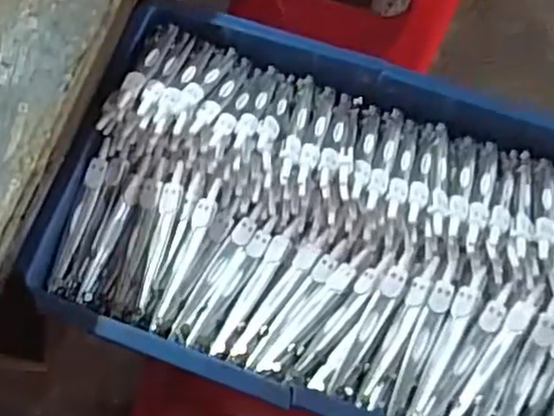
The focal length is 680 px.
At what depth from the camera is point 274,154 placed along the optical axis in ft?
1.675

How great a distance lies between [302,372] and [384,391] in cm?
6.1

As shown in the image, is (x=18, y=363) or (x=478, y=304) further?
(x=18, y=363)

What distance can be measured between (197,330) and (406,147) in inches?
8.55

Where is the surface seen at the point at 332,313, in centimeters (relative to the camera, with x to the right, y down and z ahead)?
(3.9, 7.9, 52.8)

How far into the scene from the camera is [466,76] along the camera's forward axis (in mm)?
1263

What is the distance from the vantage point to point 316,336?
523 millimetres

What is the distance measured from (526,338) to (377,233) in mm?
125

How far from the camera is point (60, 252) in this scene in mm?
495

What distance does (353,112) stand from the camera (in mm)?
568

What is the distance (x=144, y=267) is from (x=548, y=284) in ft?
0.953

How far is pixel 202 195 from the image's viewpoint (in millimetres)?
516

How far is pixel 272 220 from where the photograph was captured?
1.787 ft

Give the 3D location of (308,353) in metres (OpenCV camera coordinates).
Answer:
(0.021, 0.107, 0.517)

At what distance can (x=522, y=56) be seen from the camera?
126.0 centimetres

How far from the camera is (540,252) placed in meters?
0.516

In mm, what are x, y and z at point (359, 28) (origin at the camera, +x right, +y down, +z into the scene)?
(117, -265, 1035)

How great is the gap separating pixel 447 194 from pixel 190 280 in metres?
0.199

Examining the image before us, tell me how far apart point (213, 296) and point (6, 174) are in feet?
0.627
